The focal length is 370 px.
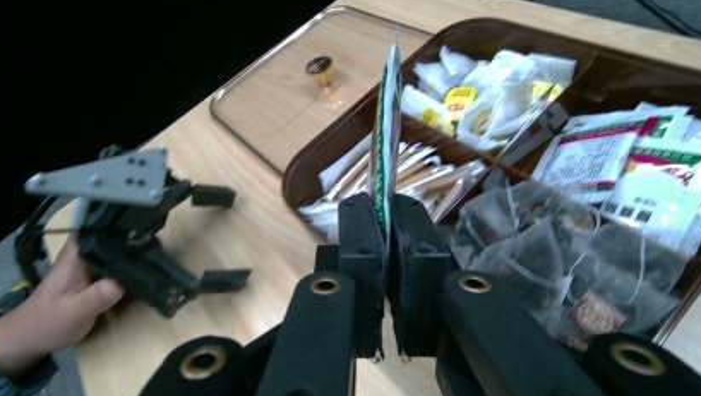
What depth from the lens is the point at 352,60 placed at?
46.1 cm

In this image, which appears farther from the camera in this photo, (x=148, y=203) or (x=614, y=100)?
(x=614, y=100)

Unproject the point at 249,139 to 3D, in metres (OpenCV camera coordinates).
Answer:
(-0.118, -0.068, 0.434)

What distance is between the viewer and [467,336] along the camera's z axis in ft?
0.20

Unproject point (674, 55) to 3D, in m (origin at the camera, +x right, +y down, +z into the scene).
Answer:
(0.290, -0.127, 0.333)

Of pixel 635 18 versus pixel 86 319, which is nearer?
pixel 86 319

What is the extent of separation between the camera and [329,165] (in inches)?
12.48

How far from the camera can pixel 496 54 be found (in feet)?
1.14

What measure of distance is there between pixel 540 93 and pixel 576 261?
15.0 centimetres

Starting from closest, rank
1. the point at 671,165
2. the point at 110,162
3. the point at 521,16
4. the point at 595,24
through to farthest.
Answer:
the point at 671,165
the point at 110,162
the point at 595,24
the point at 521,16

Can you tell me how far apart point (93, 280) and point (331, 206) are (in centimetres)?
20.3

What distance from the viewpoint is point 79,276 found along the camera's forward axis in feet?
0.96

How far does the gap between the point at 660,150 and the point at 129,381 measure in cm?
43.0

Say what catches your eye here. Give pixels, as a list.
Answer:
- thin sachet [384,120]

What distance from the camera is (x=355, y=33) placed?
0.49 m

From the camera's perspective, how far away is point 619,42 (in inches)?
14.15

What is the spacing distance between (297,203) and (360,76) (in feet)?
0.70

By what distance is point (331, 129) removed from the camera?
314 mm
